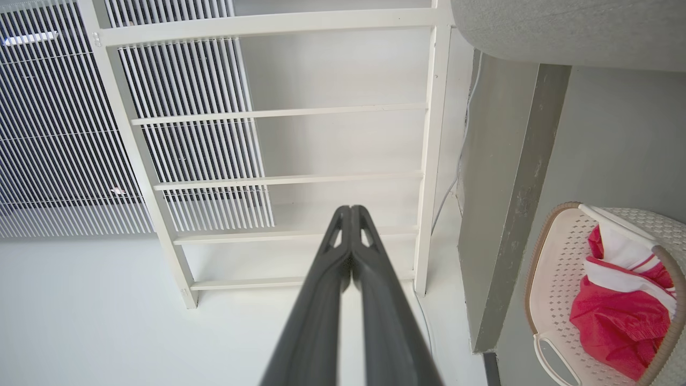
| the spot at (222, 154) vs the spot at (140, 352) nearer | the spot at (222, 154) |
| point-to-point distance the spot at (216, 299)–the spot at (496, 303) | 98cm |
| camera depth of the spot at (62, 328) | 95cm |
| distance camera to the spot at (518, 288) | 76cm |
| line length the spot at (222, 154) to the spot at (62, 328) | 97cm |
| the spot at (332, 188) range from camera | 107cm |
